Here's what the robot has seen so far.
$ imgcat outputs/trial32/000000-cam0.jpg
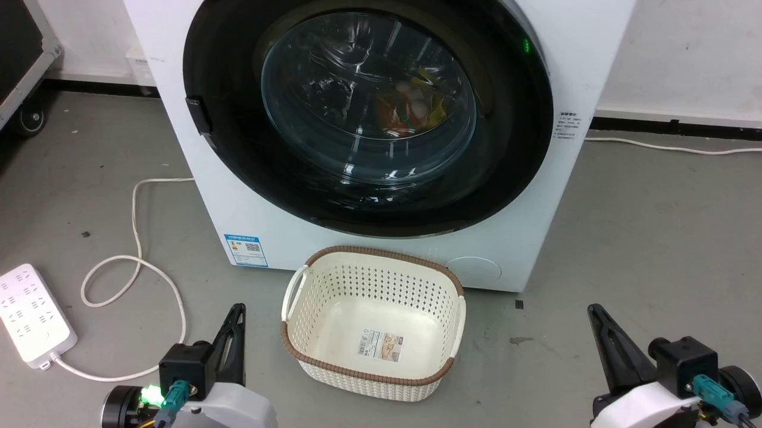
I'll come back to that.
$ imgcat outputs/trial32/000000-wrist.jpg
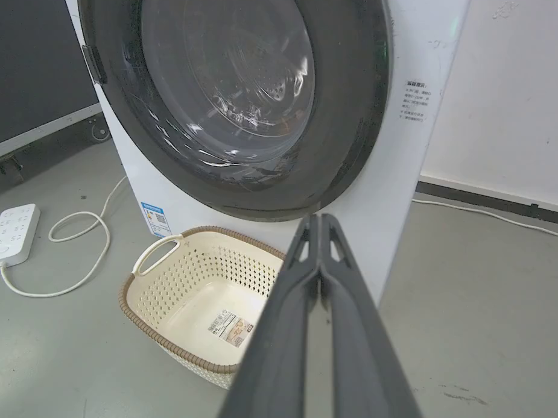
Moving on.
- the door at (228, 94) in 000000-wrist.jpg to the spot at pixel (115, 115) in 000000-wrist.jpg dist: 22.1cm.
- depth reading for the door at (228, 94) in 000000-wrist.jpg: 51.1cm.
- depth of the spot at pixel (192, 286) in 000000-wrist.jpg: 70.2cm.
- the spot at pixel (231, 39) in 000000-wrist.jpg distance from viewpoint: 44.7cm.
